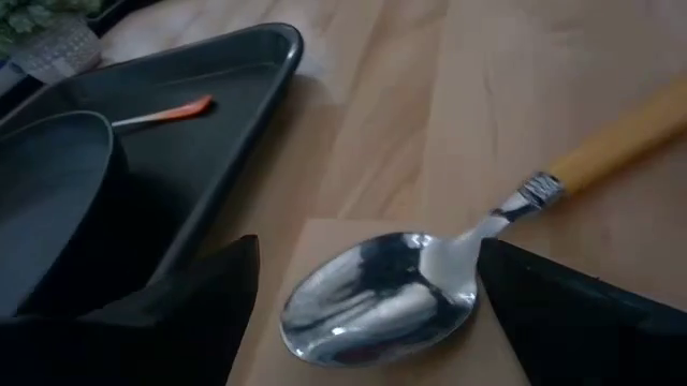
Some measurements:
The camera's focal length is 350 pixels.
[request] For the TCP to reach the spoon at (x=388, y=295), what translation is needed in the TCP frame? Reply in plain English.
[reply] Shift 0.1 in right, 0.6 in down and 0.0 in back.
